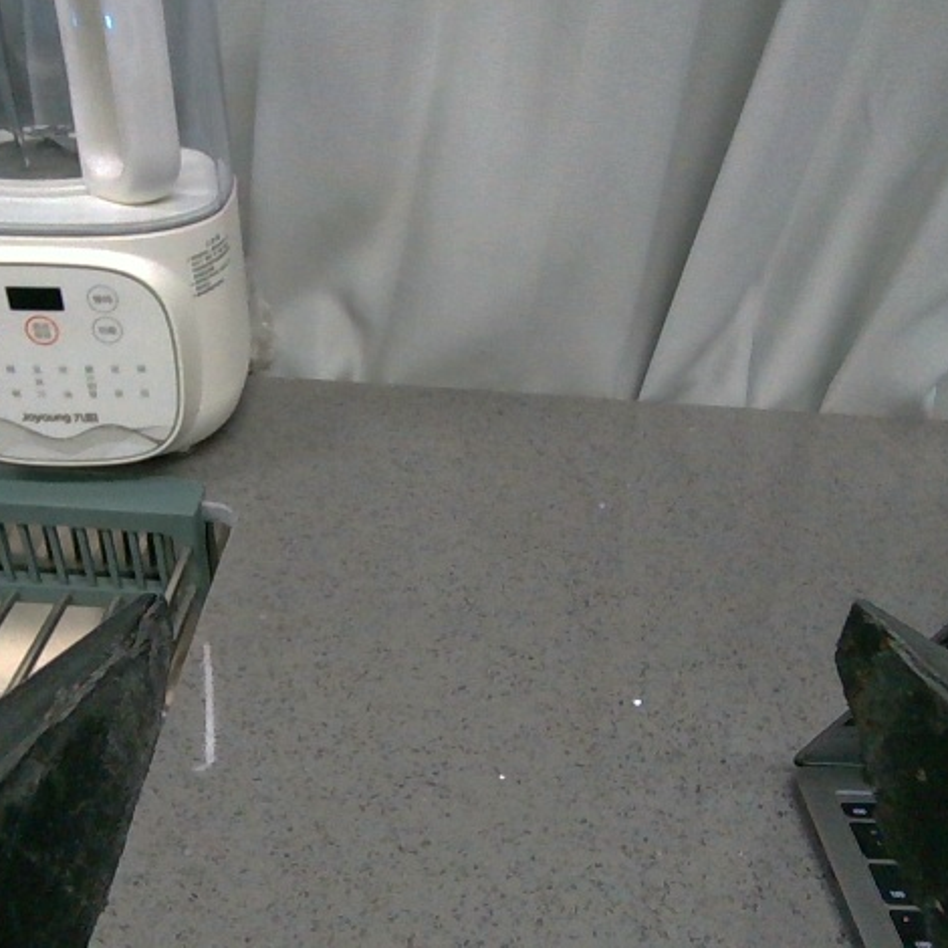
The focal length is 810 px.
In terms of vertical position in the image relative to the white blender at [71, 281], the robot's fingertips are further down.
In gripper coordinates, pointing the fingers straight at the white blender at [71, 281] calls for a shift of 20.6 centimeters left and 6.3 centimeters down.
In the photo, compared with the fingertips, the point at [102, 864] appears lower.
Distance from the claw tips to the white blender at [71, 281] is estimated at 42.2 centimeters.
